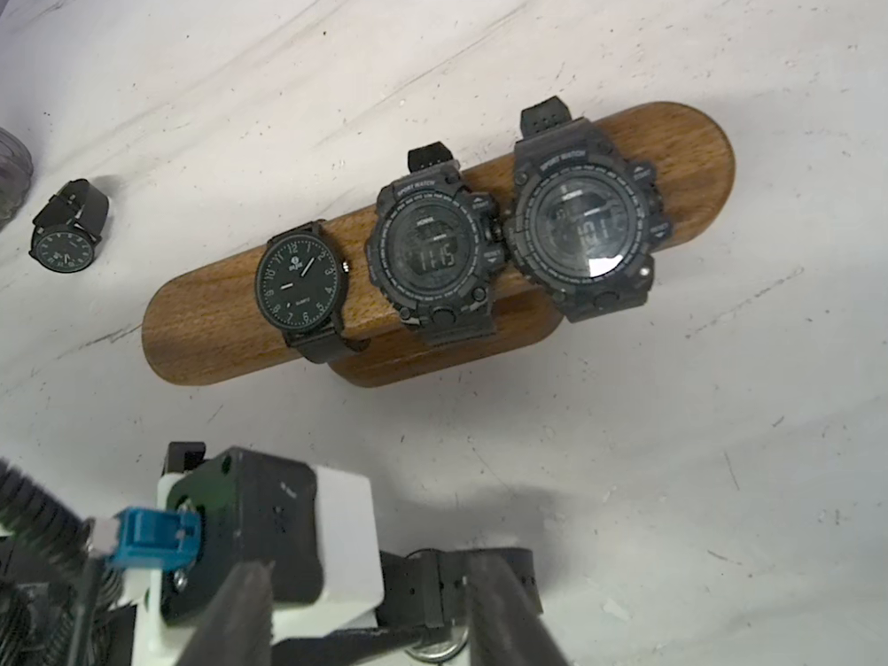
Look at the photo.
What forward distance along the gripper's pointing direction separates the fingertips from the black watch @ x=588, y=226?
about 0.123m

How far does the hand have to reach forward to get level with the dark wooden stand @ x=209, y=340?
about 0.161m

Which side would I find the dark wooden stand on relative to my fingers, left or right?
left

On which side, left or right, of the fingers is the black watch @ x=588, y=226?
right

